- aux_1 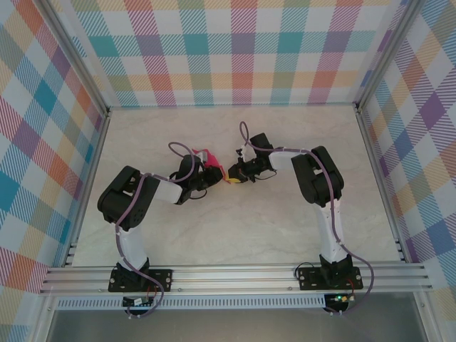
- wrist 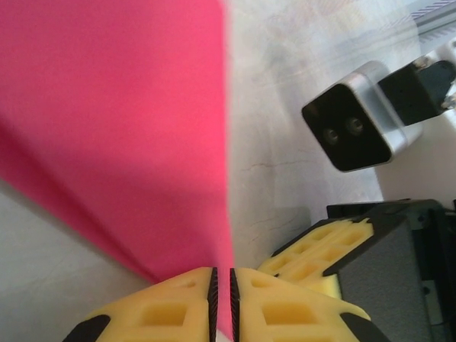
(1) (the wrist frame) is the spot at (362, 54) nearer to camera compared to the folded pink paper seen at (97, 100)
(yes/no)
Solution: No
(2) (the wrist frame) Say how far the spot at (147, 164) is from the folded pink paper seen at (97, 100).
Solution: About 0.024 metres
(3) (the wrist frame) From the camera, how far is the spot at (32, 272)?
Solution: About 0.072 metres
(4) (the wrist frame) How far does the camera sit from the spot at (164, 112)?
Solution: About 0.102 metres
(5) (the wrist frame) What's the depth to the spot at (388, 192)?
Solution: About 0.155 metres
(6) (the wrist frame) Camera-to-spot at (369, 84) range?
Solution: About 0.125 metres
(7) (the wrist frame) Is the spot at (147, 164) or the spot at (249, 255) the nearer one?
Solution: The spot at (147, 164)
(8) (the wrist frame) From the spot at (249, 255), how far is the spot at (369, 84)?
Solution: About 0.089 metres
